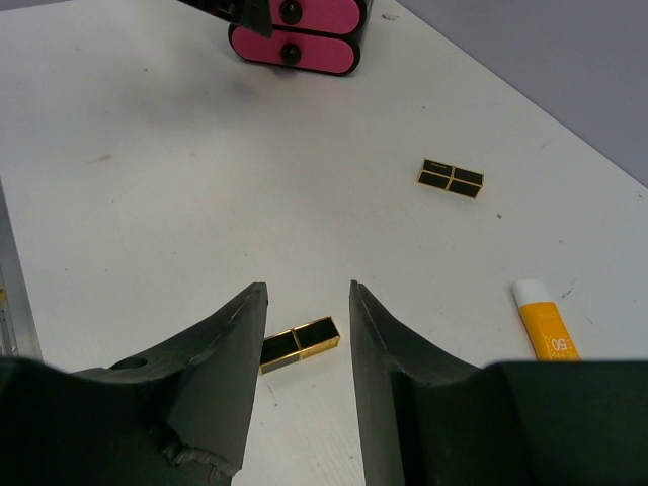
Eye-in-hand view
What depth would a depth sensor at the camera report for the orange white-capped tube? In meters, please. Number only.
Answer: 0.360
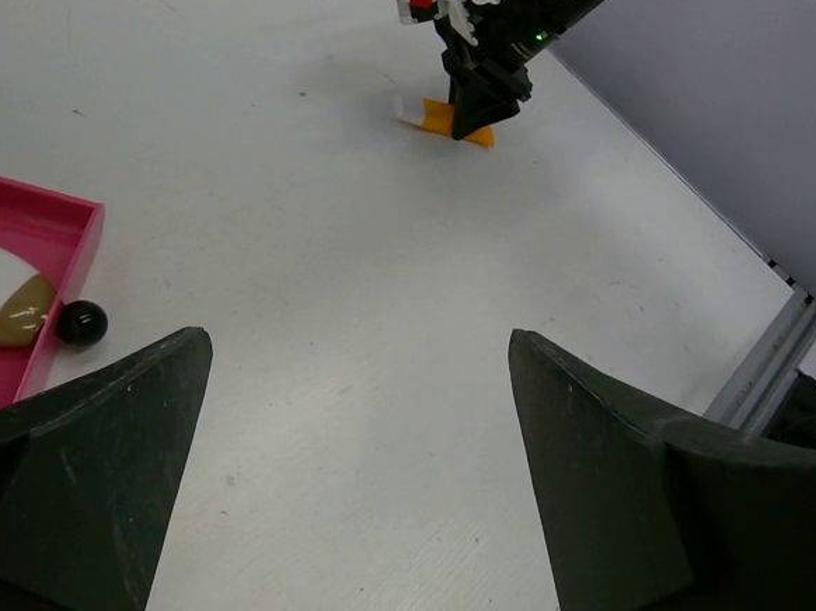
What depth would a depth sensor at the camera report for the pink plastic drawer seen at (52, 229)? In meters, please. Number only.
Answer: 0.396
